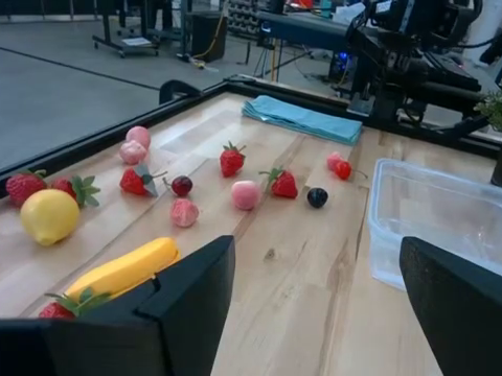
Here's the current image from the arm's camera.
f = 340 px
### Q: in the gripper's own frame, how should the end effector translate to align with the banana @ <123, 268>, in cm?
Translate 13.6 centimetres to the left and 8.8 centimetres down.

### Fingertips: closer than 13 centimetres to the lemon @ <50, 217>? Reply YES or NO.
NO

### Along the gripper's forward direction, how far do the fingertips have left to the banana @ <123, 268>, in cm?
The banana @ <123, 268> is 12.4 centimetres ahead.

